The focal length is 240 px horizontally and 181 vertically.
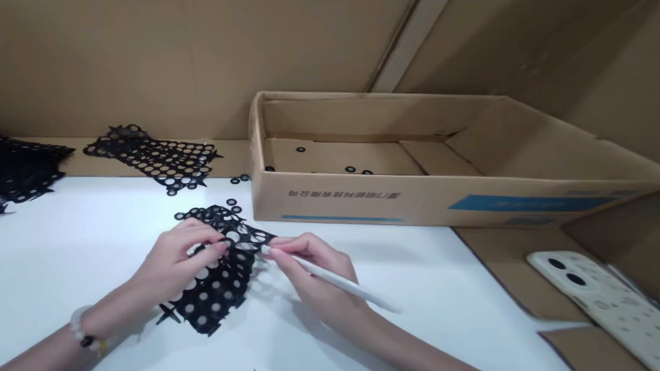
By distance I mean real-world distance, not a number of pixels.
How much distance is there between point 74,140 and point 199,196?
1.286 feet

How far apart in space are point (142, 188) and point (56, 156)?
207 mm

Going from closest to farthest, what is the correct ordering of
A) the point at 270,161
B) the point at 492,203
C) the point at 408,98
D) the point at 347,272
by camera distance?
the point at 347,272 → the point at 492,203 → the point at 270,161 → the point at 408,98

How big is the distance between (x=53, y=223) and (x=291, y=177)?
0.388 metres

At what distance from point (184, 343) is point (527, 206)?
477 mm

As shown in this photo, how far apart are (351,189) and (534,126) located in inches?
14.92

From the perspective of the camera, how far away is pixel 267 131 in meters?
0.532

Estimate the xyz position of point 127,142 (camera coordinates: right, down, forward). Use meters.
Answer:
(-0.449, -0.132, 0.426)

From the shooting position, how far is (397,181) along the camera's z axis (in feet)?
1.122

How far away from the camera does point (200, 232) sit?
22.6 centimetres

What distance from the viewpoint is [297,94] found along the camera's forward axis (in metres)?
0.475

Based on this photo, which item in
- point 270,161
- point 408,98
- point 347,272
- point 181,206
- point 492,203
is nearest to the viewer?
point 347,272

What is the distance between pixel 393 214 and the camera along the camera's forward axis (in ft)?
1.348

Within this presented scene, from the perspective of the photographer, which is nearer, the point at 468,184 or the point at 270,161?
the point at 468,184

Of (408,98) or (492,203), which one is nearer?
(492,203)

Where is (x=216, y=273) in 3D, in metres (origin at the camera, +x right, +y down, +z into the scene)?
(-0.146, 0.157, 0.295)

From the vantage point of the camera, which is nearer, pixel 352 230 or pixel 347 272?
pixel 347 272

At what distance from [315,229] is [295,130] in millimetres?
294

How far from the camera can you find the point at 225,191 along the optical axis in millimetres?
419

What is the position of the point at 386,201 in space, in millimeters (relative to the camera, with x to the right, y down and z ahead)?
(68, 28, 371)

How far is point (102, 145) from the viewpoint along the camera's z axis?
1.275 feet

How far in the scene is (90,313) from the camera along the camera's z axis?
164 mm

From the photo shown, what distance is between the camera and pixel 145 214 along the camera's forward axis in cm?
32.3
